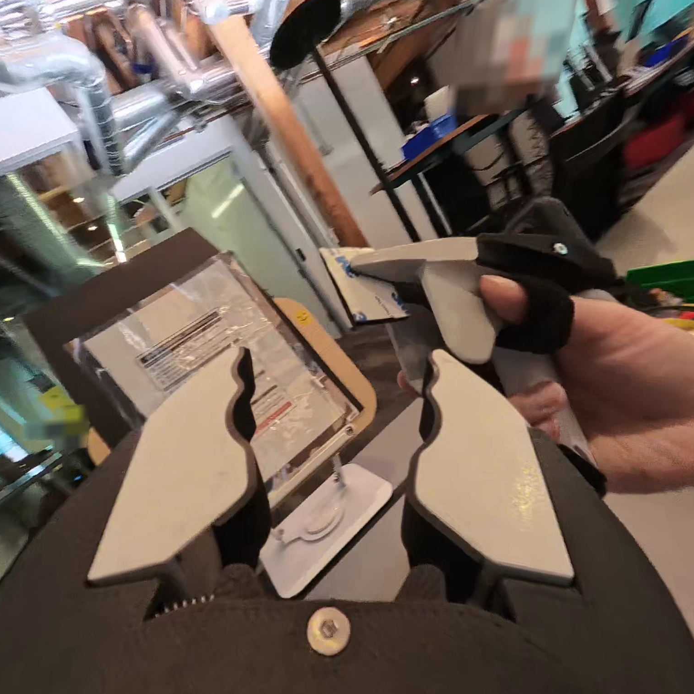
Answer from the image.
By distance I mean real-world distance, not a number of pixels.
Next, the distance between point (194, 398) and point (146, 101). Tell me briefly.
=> Looks like 12.5 ft.
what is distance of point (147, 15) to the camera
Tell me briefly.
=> Around 8.9 ft.
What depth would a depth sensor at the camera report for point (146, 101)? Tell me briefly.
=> Estimated at 9.9 ft.
